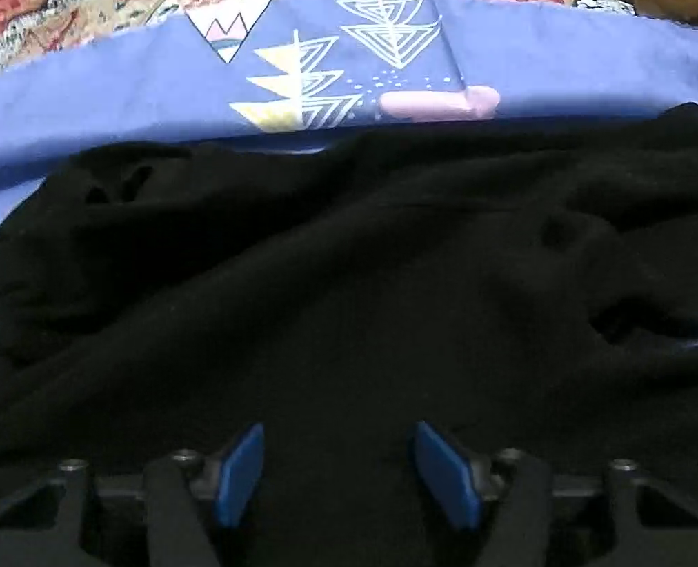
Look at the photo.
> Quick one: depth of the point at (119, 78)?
14.4 in
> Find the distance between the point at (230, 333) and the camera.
6.4 in
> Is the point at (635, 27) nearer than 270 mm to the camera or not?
No
